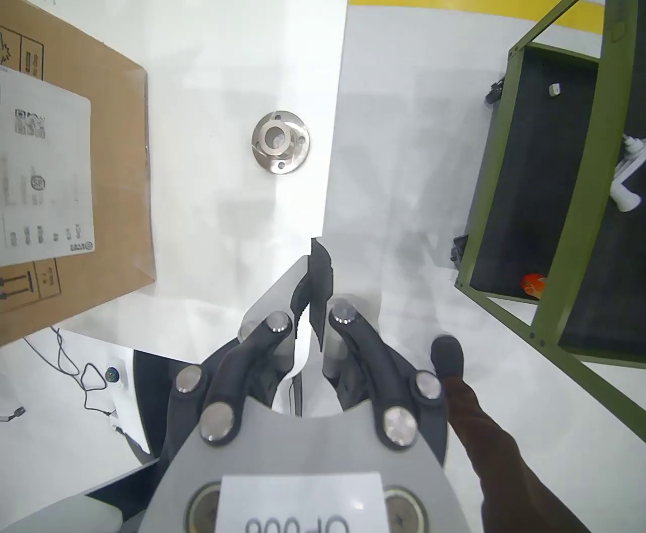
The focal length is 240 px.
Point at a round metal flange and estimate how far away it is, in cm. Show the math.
Pixel: (281, 143)
Edge pixels: (263, 167), (297, 116)
Apparent span = √((297 − 263)² + (167 − 116)²) = 61 px
Real span ≈ 5.5 cm
Depth = focal length × real span ÷ apparent span = 240 × 5.5 ÷ 61 = 21.6 cm
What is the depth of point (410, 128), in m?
0.74
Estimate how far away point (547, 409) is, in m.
0.84
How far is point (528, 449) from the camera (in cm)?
88.3
